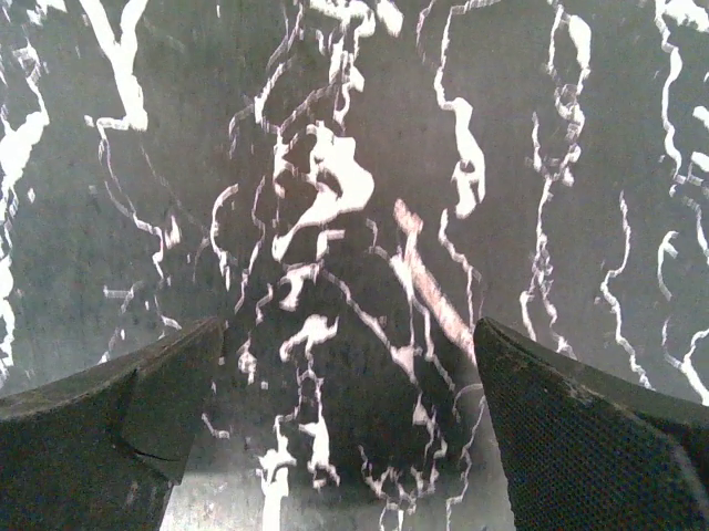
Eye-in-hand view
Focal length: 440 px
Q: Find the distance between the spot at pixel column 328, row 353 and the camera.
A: The camera is 156 mm from the spot at pixel column 328, row 353.
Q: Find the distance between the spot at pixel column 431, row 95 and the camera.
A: The camera is 185 mm from the spot at pixel column 431, row 95.
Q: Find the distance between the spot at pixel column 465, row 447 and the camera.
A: The camera is 151 mm from the spot at pixel column 465, row 447.
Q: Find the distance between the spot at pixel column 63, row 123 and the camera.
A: The camera is 172 mm from the spot at pixel column 63, row 123.
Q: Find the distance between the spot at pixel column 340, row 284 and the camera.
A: The camera is 163 mm from the spot at pixel column 340, row 284.
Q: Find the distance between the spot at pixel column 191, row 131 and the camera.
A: The camera is 174 mm from the spot at pixel column 191, row 131.
